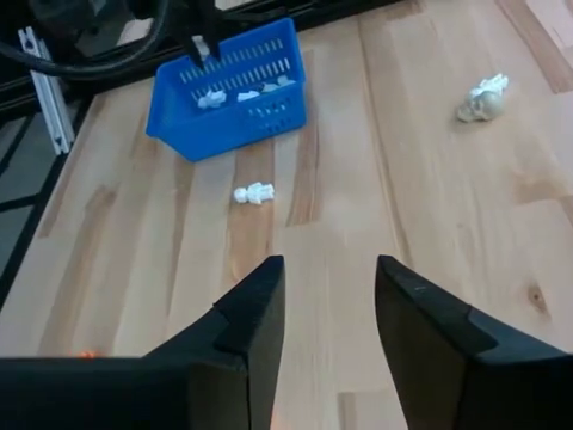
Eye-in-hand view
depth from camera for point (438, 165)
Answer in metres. It's roughly 0.304 m from the lens.
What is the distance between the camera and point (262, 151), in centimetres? The camera is 37.9 cm from point (262, 151).
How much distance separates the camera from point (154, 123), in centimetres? About 36.8 cm from the camera.
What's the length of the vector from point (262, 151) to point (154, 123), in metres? Just about 0.103 m.
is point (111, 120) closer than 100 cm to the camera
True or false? True.
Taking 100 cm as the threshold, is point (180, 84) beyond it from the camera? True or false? False.
